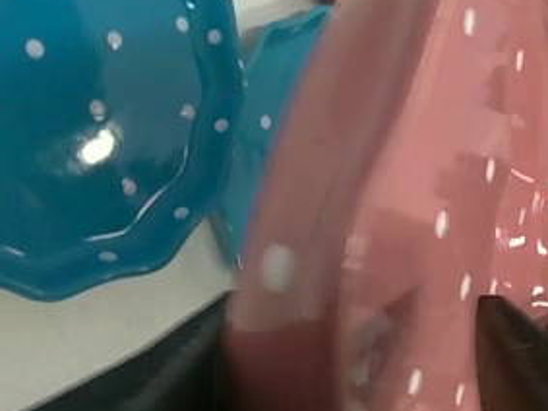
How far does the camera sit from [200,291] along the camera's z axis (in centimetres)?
42.2

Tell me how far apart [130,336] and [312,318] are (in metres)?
0.30

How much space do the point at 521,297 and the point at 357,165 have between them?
0.444 feet

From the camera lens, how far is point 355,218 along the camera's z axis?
0.360ft

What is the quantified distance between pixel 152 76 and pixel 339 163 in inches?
10.43

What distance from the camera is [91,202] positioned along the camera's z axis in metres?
0.34

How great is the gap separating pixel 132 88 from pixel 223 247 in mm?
110

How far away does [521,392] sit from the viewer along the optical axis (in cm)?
9.5

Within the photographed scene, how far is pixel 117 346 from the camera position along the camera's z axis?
1.272 ft

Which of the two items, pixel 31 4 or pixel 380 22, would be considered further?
pixel 31 4

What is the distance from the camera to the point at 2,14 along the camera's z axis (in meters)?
0.32

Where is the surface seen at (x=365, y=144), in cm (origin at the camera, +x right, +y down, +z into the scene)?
(1.4, -0.9, 11.3)

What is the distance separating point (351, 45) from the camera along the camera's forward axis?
123mm

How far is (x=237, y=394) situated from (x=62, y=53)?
0.25 meters

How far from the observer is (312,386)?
0.364 ft

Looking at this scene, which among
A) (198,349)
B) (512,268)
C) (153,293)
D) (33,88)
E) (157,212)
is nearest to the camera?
(198,349)

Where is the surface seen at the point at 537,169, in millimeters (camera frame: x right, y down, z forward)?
(79, -11, 220)

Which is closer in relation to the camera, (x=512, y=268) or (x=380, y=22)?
(x=380, y=22)

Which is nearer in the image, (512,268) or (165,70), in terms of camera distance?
(512,268)

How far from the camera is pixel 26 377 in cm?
35.6

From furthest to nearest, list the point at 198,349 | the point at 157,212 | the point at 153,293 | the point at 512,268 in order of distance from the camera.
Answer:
the point at 153,293 → the point at 157,212 → the point at 512,268 → the point at 198,349

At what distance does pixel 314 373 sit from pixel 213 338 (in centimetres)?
1.8

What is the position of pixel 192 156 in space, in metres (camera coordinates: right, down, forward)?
(-0.038, -0.024, 0.375)
